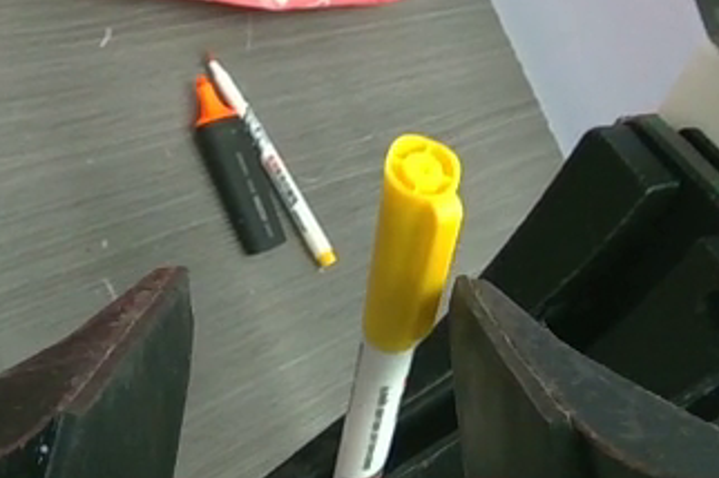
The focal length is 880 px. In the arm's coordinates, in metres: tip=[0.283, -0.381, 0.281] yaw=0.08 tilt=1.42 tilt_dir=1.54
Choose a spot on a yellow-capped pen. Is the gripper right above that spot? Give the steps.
Yellow-capped pen: at (423, 213)
Where the gripper would land: (318, 292)
Error right in the image ≈ 0.000 m
Error up in the image ≈ 0.004 m
Image right, in the arm's axes = (cos(yaw), sin(yaw)) = (cos(0.08), sin(0.08)) = (0.997, 0.080)
Image up, in the arm's axes = (-sin(yaw), cos(yaw)) = (-0.080, 0.997)
Move = error right · image right + error up · image up = 0.000 · (0.997, 0.080) + 0.004 · (-0.080, 0.997) = (0.000, 0.004) m
Target = tip + move = (0.283, -0.381) + (0.000, 0.004) = (0.283, -0.377) m
Distance to move = √(0.000² + 0.004²) = 0.004 m
Lined up (within 0.02 m)? 0.004 < 0.02, so yes
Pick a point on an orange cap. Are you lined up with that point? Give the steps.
Orange cap: at (213, 110)
Where the gripper would land: (318, 292)
Error right in the image ≈ 0.094 m (as if seen from straight overhead; perspective puts the point's pixel left of the landing spot)
Error up in the image ≈ 0.202 m
Image right, in the arm's axes = (cos(yaw), sin(yaw)) = (cos(0.08), sin(0.08)) = (0.997, 0.080)
Image up, in the arm's axes = (-sin(yaw), cos(yaw)) = (-0.080, 0.997)
Move = error right · image right + error up · image up = 0.094 · (0.997, 0.080) + 0.202 · (-0.080, 0.997) = (0.078, 0.209) m
Target = tip + move = (0.283, -0.381) + (0.078, 0.209) = (0.361, -0.172) m
Distance to move = √(0.078² + 0.209²) = 0.223 m
Lined up (within 0.02 m)? 0.223 ≥ 0.02, so no
